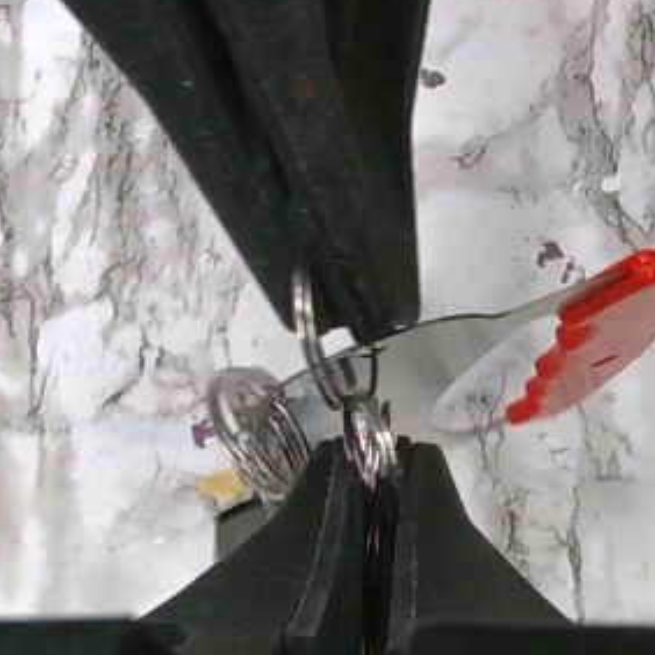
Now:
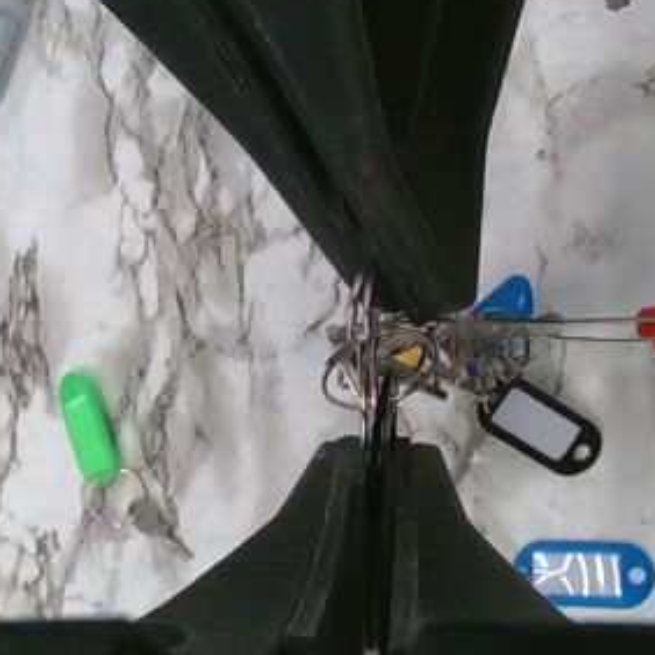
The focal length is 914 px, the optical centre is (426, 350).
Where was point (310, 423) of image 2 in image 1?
[107, 503]
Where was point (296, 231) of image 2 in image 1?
[99, 295]
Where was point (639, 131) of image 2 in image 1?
[455, 202]
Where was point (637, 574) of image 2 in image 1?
hidden
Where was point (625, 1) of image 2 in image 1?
[441, 79]
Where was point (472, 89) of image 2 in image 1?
moved
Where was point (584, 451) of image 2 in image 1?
hidden
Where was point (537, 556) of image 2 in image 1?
hidden
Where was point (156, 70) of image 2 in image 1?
out of view
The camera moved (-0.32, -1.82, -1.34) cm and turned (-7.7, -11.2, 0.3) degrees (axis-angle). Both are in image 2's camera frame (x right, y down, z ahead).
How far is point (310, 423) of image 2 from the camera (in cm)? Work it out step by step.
Same point in image 1: (107, 503)
Lens distortion: small
Corrected for the turn = (107, 503) rotated by (7.7, 11.2, -0.3) degrees = (300, 375)
Parallax in y = 375 - 423 = -48 px
Pixels from centre = 375 - 350 = 25 px
Depth = (focal length * move down - pixels from centre * move ahead) / parallax = (914 * (-1.82) - 25 * (-1.34)) / (-48) = (-1663.48 - (-33.5)) / (-48) = -1629.98 / (-48) = 34.0 cm
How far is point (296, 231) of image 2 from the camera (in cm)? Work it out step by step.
Same point in image 1: (99, 295)
Lens distortion: small
Corrected for the turn = (99, 295) rotated by (7.7, 11.2, -0.3) degrees = (286, 177)
Parallax in y = 177 - 231 = -54 px
Pixels from centre = 177 - 350 = -173 px
Depth = (focal length * move down - pixels from centre * move ahead) / parallax = (914 * (-1.82) - (-173) * (-1.34)) / (-54) = (-1663.48 - 231.82) / (-54) = -1895.3 / (-54) = 35.1 cm
